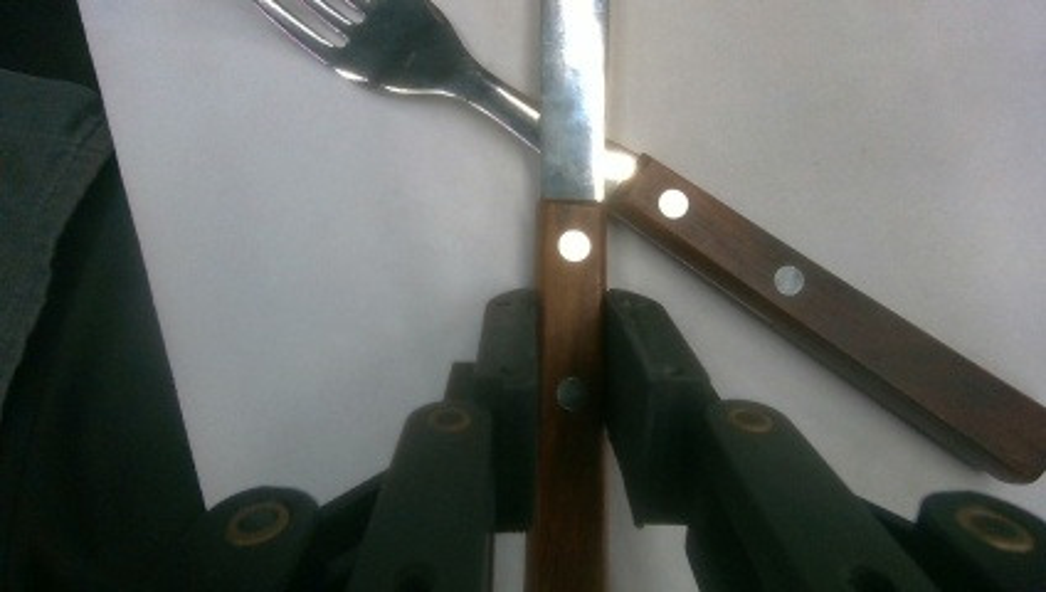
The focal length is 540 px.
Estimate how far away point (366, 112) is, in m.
0.12
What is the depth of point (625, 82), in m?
0.12
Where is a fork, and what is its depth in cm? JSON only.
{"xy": [386, 43], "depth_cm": 11.4}
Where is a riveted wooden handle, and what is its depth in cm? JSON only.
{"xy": [970, 413], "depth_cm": 10.3}
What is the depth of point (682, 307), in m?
0.11
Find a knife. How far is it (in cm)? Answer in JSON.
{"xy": [563, 538], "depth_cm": 8.5}
